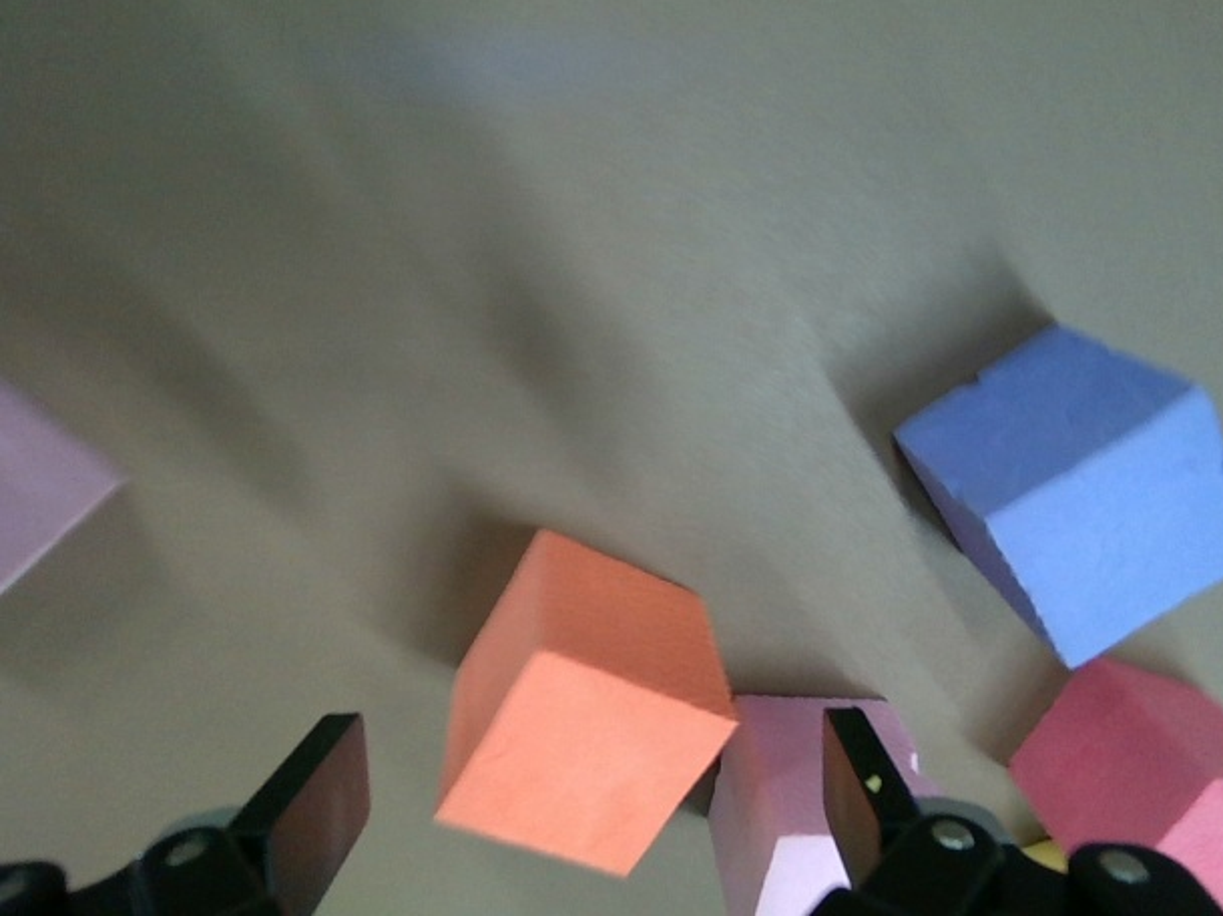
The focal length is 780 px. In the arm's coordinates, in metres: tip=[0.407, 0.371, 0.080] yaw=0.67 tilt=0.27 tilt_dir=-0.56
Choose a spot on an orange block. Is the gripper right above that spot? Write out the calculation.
Orange block: at (583, 704)
Where the gripper would land: (584, 529)
Gap right in the picture: about -0.002 m
Gap up in the picture: about -0.019 m
Picture right, in the arm's axes = (cos(yaw), sin(yaw)) = (cos(0.67), sin(0.67)) = (0.784, 0.621)
Picture up, in the arm's axes = (-sin(yaw), cos(yaw)) = (-0.621, 0.784)
Move = gap right * picture right + gap up * picture up = -0.002 * (0.784, 0.621) + (-0.019) * (-0.621, 0.784) = (0.010, -0.016) m
Goal = tip + move = (0.407, 0.371) + (0.010, -0.016) = (0.417, 0.355) m
Length of the move = sqrt(0.010^2 + (-0.016)^2) = 0.019 m
Lined up (within 0.02 m)? 0.019 < 0.02, so yes
